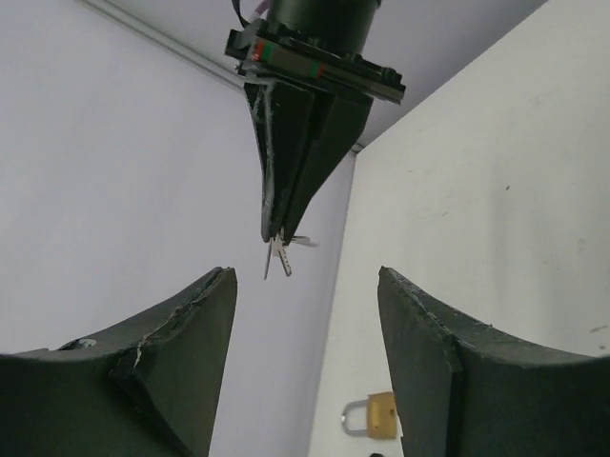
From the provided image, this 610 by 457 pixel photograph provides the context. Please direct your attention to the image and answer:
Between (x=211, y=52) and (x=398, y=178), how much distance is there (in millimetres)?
487

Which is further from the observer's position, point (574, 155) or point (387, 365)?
point (387, 365)

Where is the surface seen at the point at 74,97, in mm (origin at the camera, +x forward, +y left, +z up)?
(672, 419, 245)

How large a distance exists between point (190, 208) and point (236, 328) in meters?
0.244

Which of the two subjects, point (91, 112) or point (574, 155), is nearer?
point (574, 155)

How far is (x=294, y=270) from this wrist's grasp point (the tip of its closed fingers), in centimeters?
62.8

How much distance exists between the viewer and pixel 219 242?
28.28 inches

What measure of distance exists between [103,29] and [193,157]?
313 mm

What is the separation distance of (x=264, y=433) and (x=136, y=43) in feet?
2.628

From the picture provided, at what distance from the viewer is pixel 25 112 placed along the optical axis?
0.625 m

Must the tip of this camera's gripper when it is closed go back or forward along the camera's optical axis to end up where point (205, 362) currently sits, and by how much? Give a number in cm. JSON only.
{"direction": "back", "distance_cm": 3.9}

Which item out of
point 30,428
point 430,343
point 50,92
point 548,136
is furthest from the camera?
point 50,92

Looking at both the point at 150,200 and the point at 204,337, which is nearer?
the point at 204,337

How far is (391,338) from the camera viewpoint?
0.412ft

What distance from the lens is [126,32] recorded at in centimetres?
76.1

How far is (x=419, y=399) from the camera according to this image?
0.310 feet

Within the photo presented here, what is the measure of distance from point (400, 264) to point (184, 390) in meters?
0.552

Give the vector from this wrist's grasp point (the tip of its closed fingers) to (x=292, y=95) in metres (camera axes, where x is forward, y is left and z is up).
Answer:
(0.020, 0.006, 0.080)

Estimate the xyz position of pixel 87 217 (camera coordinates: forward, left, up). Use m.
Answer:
(0.622, 0.366, 0.025)

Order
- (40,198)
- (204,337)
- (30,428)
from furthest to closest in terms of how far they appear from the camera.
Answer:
(40,198) → (204,337) → (30,428)

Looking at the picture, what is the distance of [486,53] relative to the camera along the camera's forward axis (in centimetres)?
62.1

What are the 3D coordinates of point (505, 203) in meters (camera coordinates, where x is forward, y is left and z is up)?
(0.473, -0.255, 0.037)

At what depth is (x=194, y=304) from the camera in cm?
10.2

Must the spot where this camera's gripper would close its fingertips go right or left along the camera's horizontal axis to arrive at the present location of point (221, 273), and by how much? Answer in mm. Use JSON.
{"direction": "left", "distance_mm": 30}

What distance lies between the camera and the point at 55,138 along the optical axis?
2.086 feet

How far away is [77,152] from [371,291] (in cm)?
56.8

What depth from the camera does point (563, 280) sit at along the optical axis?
1.221 feet
